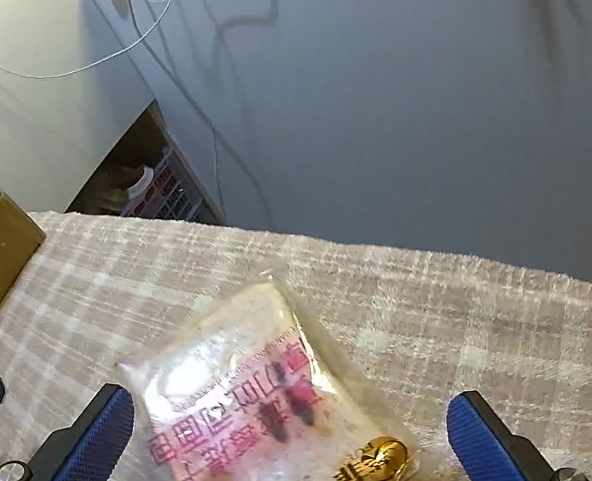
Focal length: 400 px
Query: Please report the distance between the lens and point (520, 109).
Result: 0.494 m
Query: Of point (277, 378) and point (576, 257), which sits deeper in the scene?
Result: Point (576, 257)
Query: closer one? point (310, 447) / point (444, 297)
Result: Point (310, 447)
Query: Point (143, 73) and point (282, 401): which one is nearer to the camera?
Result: Point (282, 401)
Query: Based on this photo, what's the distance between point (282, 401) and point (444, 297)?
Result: 0.091 m
